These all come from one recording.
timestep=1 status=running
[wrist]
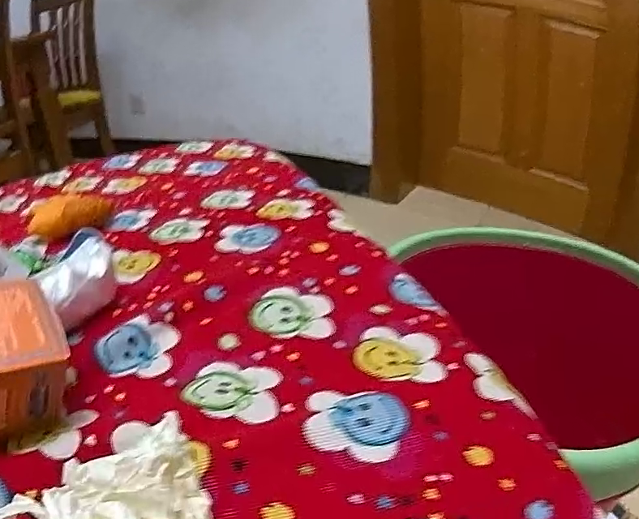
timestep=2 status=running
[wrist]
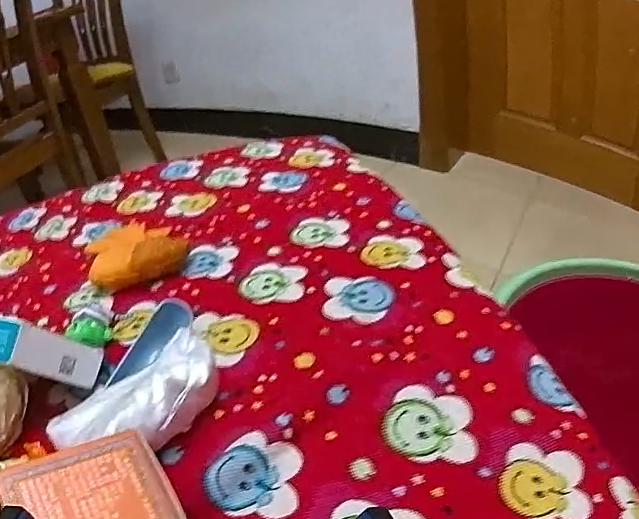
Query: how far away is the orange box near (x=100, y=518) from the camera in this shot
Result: Close to 11 cm.
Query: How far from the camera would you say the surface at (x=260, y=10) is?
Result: The camera is 172 cm from the surface at (x=260, y=10).
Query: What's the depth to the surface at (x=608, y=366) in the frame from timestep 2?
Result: Roughly 37 cm from the viewpoint.
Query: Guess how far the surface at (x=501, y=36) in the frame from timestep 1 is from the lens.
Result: Depth: 156 cm.
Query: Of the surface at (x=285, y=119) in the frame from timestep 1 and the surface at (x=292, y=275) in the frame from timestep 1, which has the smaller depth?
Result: The surface at (x=292, y=275) in the frame from timestep 1 is in front.
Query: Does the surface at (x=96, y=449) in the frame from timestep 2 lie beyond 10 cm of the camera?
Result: Yes.
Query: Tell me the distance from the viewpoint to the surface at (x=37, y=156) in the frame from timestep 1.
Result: It's 145 cm away.
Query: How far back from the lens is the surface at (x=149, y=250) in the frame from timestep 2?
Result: About 27 cm from the camera.
